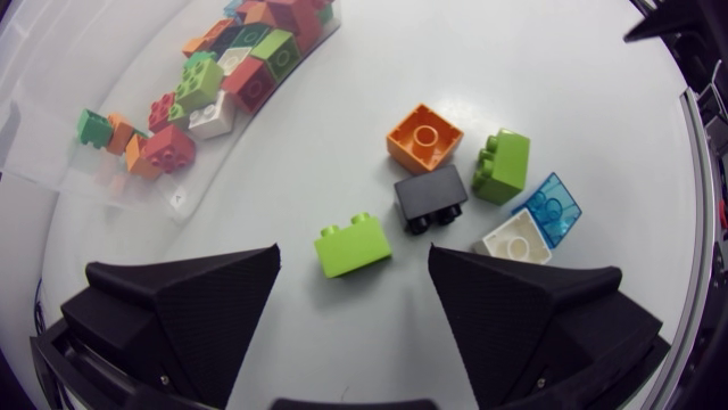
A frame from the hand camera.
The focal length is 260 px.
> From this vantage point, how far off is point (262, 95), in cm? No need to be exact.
18cm.
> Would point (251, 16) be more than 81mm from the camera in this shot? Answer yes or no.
Yes.
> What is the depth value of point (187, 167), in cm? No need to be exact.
15cm.
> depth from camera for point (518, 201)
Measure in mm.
135mm.
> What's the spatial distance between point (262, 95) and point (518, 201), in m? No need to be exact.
0.19m.
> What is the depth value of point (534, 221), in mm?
110mm.
